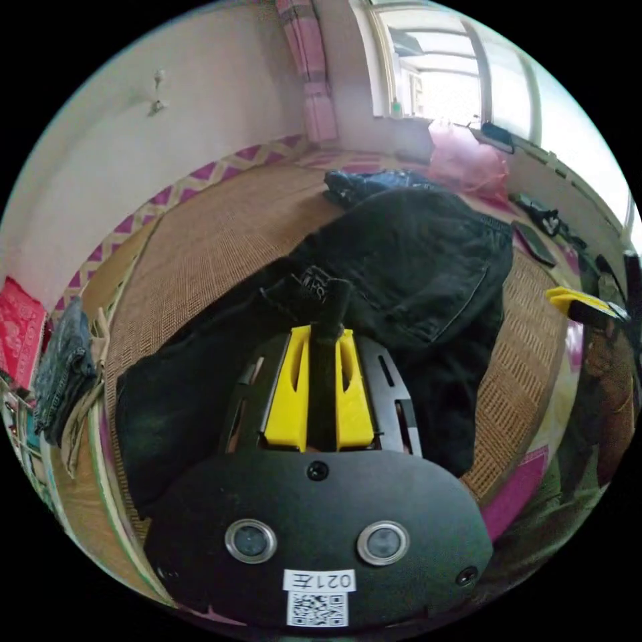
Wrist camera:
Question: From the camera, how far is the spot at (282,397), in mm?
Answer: 76 millimetres

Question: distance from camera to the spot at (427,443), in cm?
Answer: 12.1 centimetres

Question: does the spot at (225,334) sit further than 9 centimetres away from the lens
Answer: yes

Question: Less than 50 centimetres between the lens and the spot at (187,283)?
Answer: yes

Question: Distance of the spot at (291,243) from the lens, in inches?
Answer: 13.4 inches

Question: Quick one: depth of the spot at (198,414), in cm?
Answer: 17.0 centimetres

